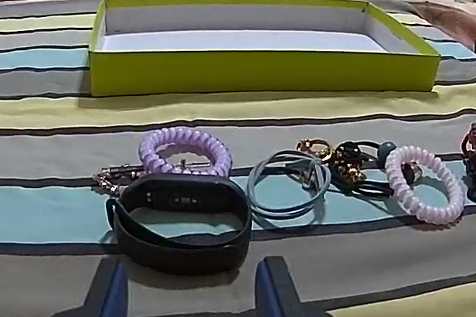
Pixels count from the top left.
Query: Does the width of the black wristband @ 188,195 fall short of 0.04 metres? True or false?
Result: False
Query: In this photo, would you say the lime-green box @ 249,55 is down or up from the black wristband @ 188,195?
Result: Up
